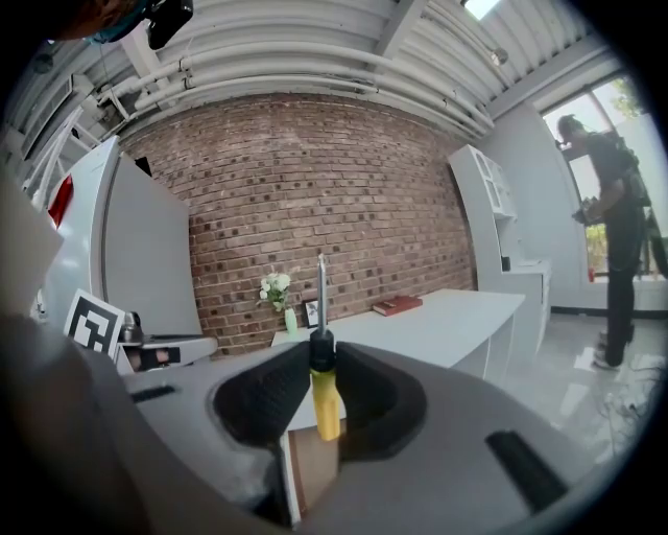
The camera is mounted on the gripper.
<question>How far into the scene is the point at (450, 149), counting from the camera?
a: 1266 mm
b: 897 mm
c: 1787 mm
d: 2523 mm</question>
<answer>a</answer>
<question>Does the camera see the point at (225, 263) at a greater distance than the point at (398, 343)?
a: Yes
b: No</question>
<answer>a</answer>
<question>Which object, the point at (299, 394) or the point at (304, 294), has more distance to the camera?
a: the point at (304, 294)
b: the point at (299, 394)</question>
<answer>a</answer>
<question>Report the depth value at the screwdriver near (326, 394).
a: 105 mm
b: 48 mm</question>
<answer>a</answer>
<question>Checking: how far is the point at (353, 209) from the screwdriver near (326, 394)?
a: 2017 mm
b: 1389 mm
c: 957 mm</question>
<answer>c</answer>
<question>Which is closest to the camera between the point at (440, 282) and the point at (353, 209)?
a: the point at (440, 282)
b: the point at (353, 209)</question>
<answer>b</answer>
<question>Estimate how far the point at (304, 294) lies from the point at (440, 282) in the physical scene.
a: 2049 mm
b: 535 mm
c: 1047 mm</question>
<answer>c</answer>
